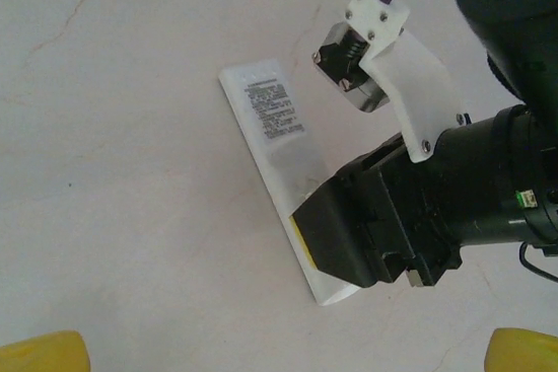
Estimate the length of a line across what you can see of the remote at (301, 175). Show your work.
Physical size ≈ 4.7 cm
Edge pixels: (268, 191), (326, 165)
Size in the image = √((326 − 268)² + (191 − 165)²) = 64 px
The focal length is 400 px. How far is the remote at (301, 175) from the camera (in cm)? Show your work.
Depth = focal length × physical size / size in the image = 400 × 4.7 / 64 = 29.4 cm
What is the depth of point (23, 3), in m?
0.246
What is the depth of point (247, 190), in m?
0.279
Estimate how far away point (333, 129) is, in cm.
32.4
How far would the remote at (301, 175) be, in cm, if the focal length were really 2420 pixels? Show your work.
Depth = focal length × physical size / size in the image = 2420 × 4.7 / 64 = 177.7 cm
